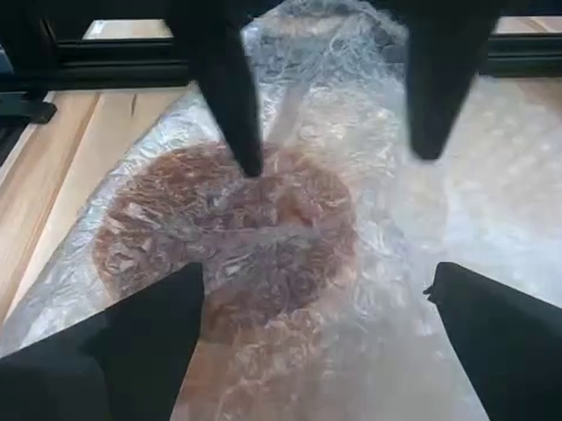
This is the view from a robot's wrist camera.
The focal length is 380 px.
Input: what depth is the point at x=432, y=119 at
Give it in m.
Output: Roughly 0.093 metres.
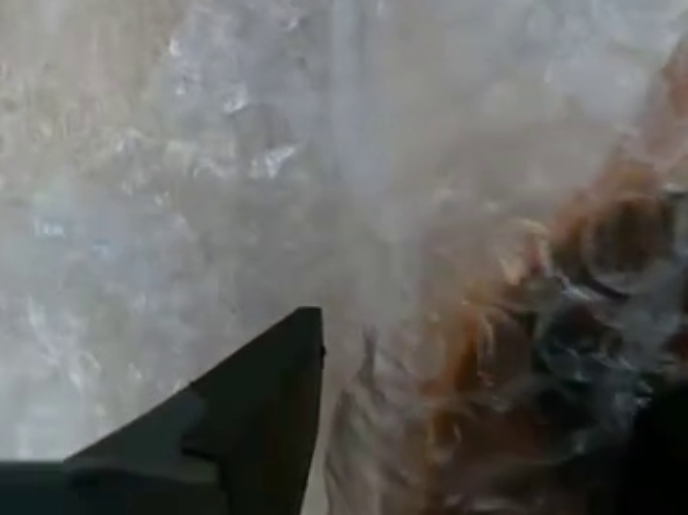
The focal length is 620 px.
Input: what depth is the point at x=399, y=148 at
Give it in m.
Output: Roughly 0.167 metres.
